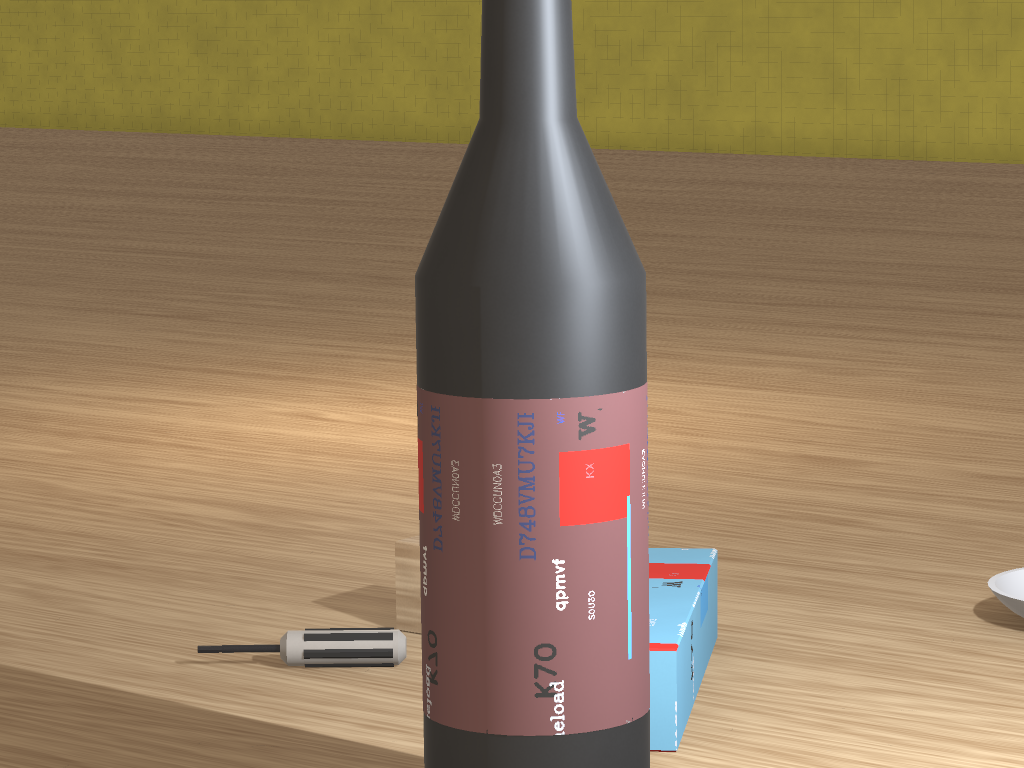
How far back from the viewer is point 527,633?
99.8cm

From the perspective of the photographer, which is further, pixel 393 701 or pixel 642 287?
pixel 393 701

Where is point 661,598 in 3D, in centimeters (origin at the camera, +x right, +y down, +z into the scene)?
(5.8, 8.4, 121.1)

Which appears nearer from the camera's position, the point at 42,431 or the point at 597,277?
the point at 597,277

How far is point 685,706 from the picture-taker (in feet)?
3.818

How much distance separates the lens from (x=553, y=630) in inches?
39.32

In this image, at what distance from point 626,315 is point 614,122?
3.198 metres

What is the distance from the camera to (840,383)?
2.032 meters

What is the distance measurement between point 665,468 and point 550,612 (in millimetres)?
730

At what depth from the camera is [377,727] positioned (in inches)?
46.22

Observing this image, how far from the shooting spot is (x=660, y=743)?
1132 mm

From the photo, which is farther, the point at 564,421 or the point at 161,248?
the point at 161,248

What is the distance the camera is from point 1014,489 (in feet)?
5.396

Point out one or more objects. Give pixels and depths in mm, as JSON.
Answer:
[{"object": "screwdriver", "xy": [331, 647], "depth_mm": 1264}]

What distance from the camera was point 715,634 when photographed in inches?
51.19

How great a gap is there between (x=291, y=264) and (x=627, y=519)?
1.818 meters

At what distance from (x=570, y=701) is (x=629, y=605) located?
37mm

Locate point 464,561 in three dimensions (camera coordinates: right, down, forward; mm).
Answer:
(-15, 57, 1003)
